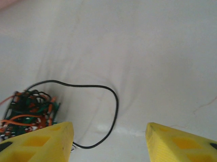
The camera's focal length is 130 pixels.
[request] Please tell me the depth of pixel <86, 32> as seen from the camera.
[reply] That's 6.2 inches.
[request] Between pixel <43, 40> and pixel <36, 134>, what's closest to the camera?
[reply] Pixel <36, 134> is closer to the camera.
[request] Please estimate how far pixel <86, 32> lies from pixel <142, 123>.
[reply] Roughly 4.8 inches.
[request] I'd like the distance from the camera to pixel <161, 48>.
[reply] About 4.9 inches from the camera.
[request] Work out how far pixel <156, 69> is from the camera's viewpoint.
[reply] Close to 5.1 inches.
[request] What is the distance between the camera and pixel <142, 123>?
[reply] 5.6 inches.
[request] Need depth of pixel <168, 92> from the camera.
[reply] Somewhere near 5.0 inches.
